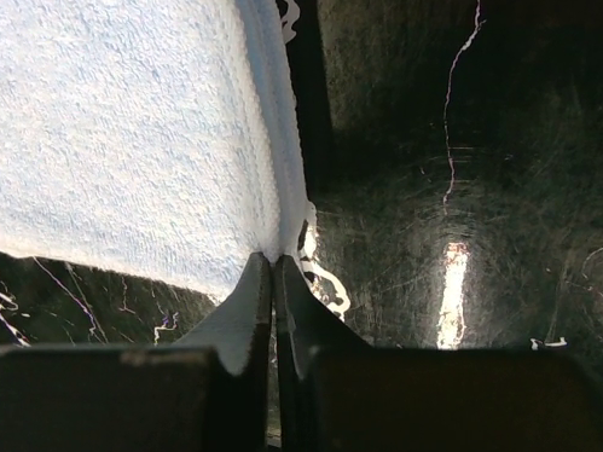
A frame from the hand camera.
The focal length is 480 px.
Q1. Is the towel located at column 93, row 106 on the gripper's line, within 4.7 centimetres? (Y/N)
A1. N

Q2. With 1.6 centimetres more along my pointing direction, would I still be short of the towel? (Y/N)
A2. Y

